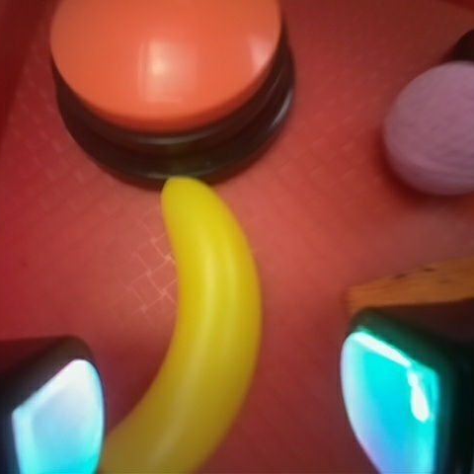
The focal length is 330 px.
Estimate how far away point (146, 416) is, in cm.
8.5
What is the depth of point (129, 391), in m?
0.106
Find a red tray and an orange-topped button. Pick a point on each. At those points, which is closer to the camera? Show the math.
Red tray: pixel (42, 246), depth ≈ 11.6 cm
Orange-topped button: pixel (155, 66), depth ≈ 8.8 cm
Depths: 8.8 < 11.6
Answer: orange-topped button
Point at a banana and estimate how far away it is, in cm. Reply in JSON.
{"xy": [170, 434], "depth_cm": 8.2}
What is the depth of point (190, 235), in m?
0.095
